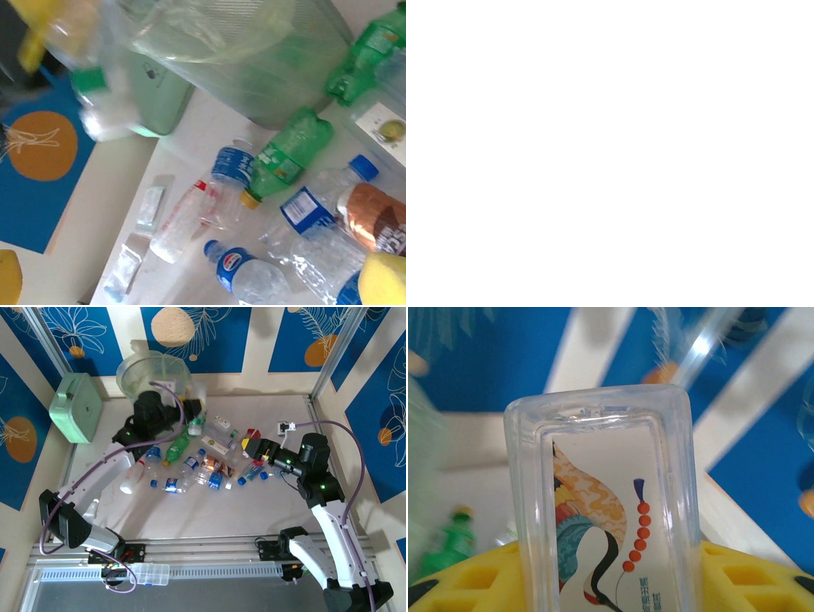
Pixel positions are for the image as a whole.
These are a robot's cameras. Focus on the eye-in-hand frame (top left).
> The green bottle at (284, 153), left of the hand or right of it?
Pretty sure it's right.
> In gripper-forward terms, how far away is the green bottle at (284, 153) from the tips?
Around 0.336 m forward.
